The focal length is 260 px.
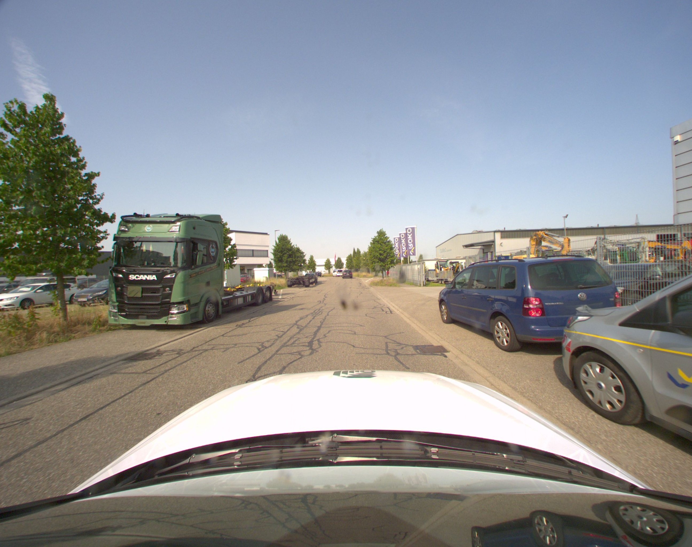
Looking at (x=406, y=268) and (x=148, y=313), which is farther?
(x=406, y=268)

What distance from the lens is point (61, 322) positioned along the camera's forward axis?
708 centimetres

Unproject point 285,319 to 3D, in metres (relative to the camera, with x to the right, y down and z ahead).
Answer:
(-2.25, 1.62, 8.95)

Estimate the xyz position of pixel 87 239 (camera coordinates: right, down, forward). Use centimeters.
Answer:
(-761, -91, 748)

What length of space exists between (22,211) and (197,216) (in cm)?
398

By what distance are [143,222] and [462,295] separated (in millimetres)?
9241

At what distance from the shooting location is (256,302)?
13.3m

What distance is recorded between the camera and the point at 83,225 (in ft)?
25.7

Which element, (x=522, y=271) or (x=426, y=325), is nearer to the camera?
(x=522, y=271)

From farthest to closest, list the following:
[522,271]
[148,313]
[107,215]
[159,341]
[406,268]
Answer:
1. [406,268]
2. [107,215]
3. [148,313]
4. [159,341]
5. [522,271]

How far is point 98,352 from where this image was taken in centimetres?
563

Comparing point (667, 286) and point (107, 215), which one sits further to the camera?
point (107, 215)

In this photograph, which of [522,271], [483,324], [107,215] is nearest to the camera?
[522,271]

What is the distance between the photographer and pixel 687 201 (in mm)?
12095

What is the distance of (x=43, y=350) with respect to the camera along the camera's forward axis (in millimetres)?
5763

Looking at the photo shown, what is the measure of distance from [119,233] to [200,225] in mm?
2156

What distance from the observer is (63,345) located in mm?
6200

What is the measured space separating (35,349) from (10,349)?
0.38m

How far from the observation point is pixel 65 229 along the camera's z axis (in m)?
7.04

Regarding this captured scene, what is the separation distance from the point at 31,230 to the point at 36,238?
0.67 ft

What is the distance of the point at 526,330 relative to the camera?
13.5 feet

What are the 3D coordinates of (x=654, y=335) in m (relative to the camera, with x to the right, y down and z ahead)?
(2.41, 0.50, 2.06)

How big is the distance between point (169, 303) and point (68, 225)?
3261mm
